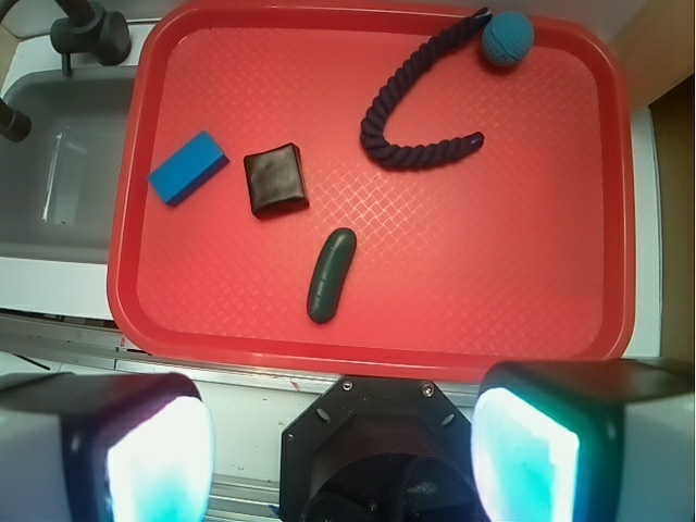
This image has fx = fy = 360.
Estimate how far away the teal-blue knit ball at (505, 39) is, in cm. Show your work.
Physical span ≈ 4.1 cm
Opposite edges: (482, 39), (533, 39)
Apparent span = 533 - 482 = 51 px
Distance = focal length · physical span / apparent span = 360 · 4.1 / 51 = 28.9 cm
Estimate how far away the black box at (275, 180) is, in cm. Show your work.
Physical span ≈ 5.1 cm
Opposite edges: (270, 150), (281, 213)
Apparent span = √((281 - 270)² + (213 - 150)²) = 64 px
Distance = focal length · physical span / apparent span = 360 · 5.1 / 64 = 28.7 cm
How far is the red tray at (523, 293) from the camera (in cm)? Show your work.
Physical span ≈ 41.6 cm
Opposite edges: (122, 169), (633, 206)
Apparent span = √((633 - 122)² + (206 - 169)²) = 512 px
Distance = focal length · physical span / apparent span = 360 · 41.6 / 512 = 29.2 cm
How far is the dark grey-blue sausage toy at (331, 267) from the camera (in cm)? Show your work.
Physical span ≈ 7.4 cm
Opposite edges: (315, 321), (344, 228)
Apparent span = √((344 - 315)² + (321 - 228)²) = 97 px
Distance = focal length · physical span / apparent span = 360 · 7.4 / 97 = 27.5 cm
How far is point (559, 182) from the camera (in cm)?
29.0
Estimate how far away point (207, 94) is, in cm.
30.1
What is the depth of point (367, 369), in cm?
26.3
